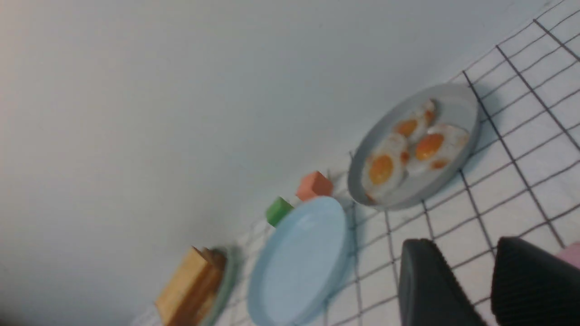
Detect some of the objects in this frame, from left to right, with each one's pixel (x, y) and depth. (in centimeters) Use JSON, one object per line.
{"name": "green block", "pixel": [280, 208], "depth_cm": 61.9}
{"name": "light blue plate", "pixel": [304, 260], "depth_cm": 54.4}
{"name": "orange block", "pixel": [314, 184], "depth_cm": 59.0}
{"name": "fried egg", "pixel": [383, 170], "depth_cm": 50.8}
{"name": "fried egg", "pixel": [413, 128], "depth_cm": 51.7}
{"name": "fried egg", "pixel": [442, 143], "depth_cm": 46.0}
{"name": "gray plate", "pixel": [456, 105], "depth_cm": 49.0}

